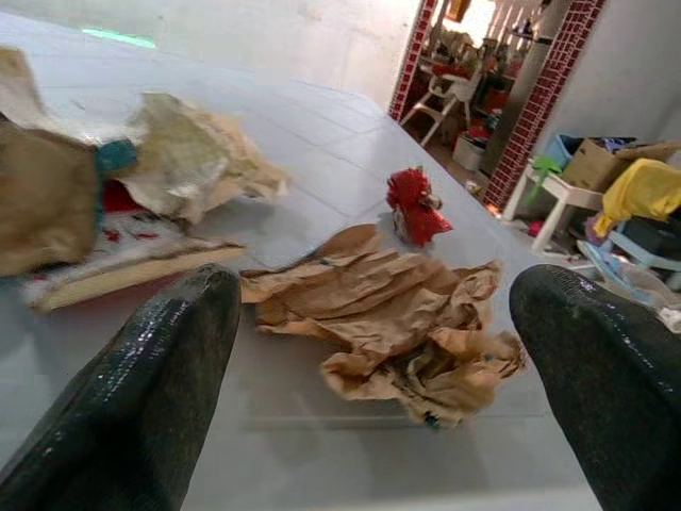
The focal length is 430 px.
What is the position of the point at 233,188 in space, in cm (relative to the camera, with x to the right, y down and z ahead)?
(-6.4, -3.7, 26.0)

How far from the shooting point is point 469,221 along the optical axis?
0.39m

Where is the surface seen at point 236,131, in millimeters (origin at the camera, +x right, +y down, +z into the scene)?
(-70, -81, 294)

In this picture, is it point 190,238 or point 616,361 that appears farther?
point 190,238

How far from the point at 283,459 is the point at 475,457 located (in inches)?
2.72

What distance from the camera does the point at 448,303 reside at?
0.20m

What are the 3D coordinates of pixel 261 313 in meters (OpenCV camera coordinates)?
(-0.035, 0.028, 0.189)

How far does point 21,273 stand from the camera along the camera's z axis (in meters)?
0.17

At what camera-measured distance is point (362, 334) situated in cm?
17.9

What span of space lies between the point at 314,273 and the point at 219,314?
4.71 inches

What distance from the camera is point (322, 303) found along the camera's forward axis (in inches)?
7.66

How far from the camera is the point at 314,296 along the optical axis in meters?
0.20

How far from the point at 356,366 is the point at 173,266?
8.7 cm

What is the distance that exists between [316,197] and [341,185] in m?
0.04

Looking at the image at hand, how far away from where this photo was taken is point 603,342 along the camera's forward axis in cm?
7.1

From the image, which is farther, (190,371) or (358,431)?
(358,431)

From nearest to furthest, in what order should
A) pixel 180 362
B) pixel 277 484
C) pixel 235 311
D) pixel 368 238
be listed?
pixel 180 362, pixel 235 311, pixel 277 484, pixel 368 238

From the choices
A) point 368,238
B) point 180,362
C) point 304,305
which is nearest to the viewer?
point 180,362

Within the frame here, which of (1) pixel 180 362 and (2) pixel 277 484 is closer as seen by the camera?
(1) pixel 180 362

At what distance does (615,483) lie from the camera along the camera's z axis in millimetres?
68

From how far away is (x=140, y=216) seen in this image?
22.0 centimetres

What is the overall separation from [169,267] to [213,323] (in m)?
0.11

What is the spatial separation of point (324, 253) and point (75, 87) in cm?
34.9
